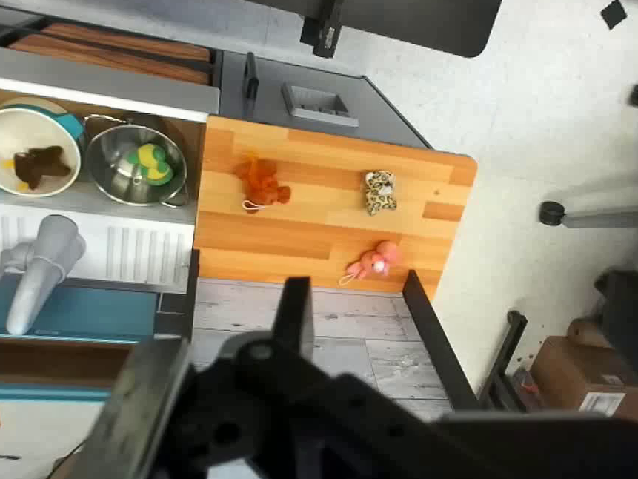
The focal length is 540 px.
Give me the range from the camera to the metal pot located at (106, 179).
79.7 cm
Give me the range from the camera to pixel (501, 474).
7.0 cm
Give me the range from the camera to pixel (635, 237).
144.3 cm
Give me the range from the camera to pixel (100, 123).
76.9 cm
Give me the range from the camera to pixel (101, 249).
77.2 cm
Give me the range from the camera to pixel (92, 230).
75.9 cm
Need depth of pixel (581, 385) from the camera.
143.3 cm
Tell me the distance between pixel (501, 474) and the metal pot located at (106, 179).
80.3 cm
